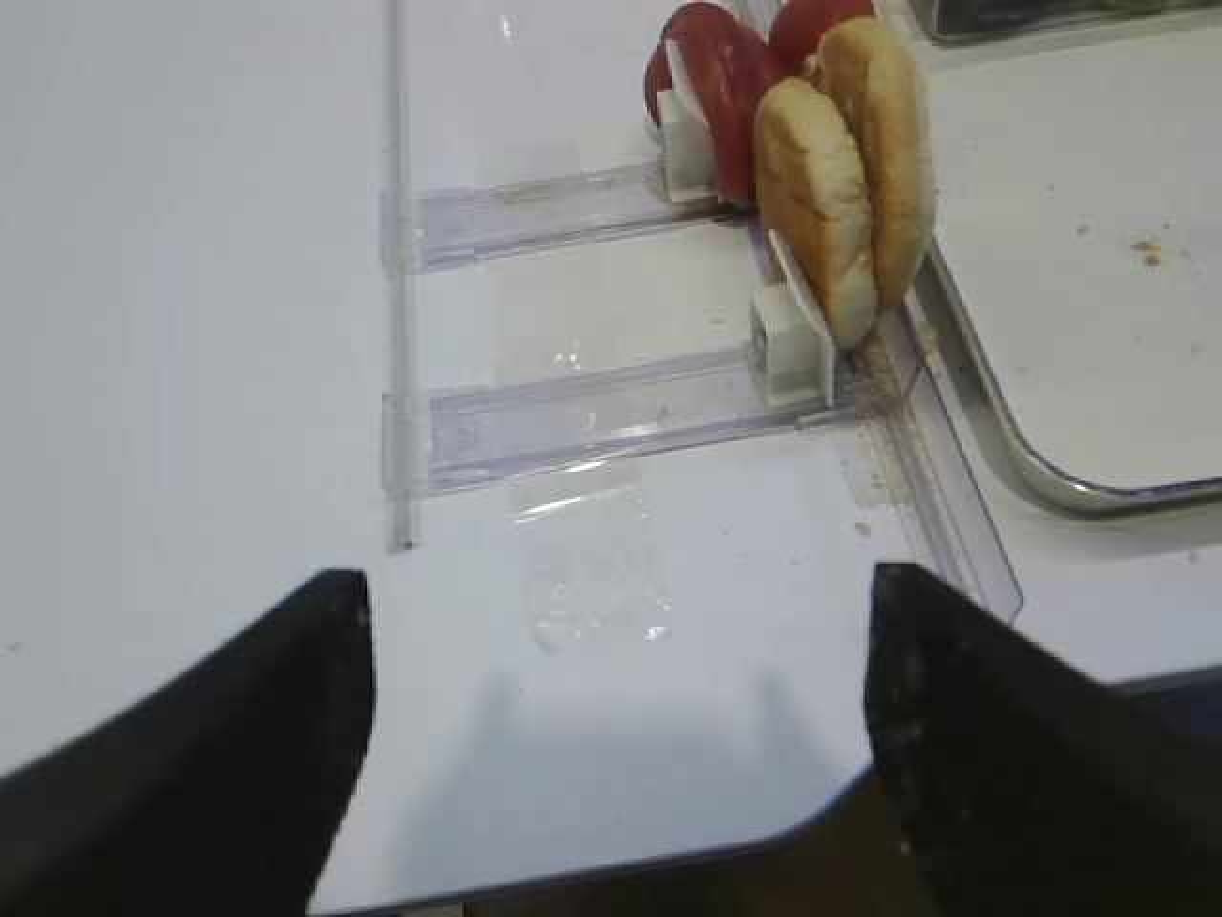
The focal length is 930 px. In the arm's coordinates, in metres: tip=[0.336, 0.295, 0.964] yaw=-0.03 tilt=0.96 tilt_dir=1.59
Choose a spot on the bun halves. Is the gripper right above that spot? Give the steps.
Bun halves: at (841, 172)
Going straight down, the gripper lands at: (653, 839)
Error right in the image: about 0.061 m
Error up in the image: about 0.159 m
Image right, in the arm's axes = (cos(yaw), sin(yaw)) = (cos(-0.03), sin(-0.03)) = (1.000, -0.030)
Image up, in the arm's axes = (-sin(yaw), cos(yaw)) = (0.030, 1.000)
Move = error right * image right + error up * image up = 0.061 * (1.000, -0.030) + 0.159 * (0.030, 1.000) = (0.066, 0.157) m
Target = tip + move = (0.336, 0.295) + (0.066, 0.157) = (0.402, 0.452) m
Distance to move = sqrt(0.066^2 + 0.157^2) = 0.170 m
Lined up (within 0.02 m)? 0.170 >= 0.02, so no
